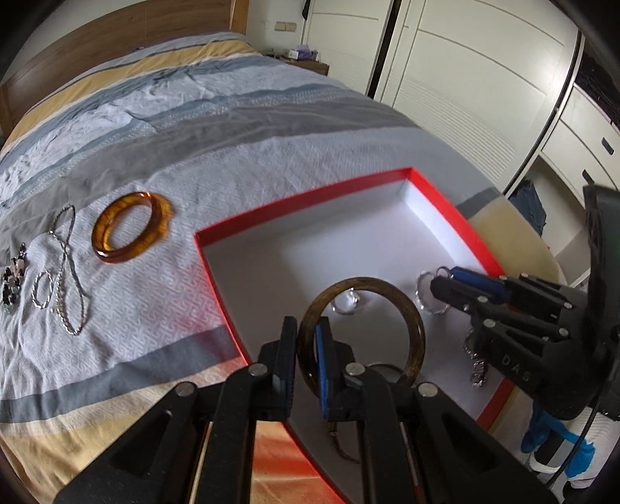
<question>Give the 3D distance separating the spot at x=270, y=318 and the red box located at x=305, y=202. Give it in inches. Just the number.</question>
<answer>3.3</answer>
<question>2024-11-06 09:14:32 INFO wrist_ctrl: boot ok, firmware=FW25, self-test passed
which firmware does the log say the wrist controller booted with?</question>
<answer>FW25</answer>
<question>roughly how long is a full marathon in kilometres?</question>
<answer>about 42 km</answer>
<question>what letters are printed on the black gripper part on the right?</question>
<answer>das</answer>
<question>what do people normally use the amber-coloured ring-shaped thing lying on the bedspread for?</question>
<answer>it's normally worn around the wrist as a bangle.</answer>
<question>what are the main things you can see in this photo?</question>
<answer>a bed, jewelry, a red-edged box, black grippers, white cabinets</answer>
